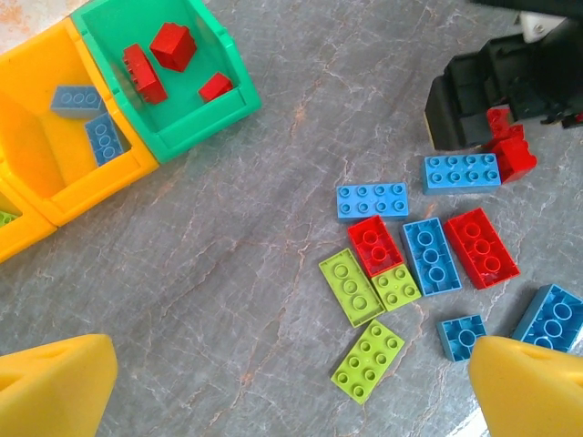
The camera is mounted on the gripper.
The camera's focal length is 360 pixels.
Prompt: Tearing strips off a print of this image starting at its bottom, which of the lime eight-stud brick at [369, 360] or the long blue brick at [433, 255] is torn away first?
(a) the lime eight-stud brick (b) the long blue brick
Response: (a) the lime eight-stud brick

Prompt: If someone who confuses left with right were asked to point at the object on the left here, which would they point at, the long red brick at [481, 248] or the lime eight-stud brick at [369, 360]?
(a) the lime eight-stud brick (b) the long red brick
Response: (b) the long red brick

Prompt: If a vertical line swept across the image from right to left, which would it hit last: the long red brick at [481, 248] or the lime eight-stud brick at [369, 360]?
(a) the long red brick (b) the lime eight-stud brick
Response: (b) the lime eight-stud brick

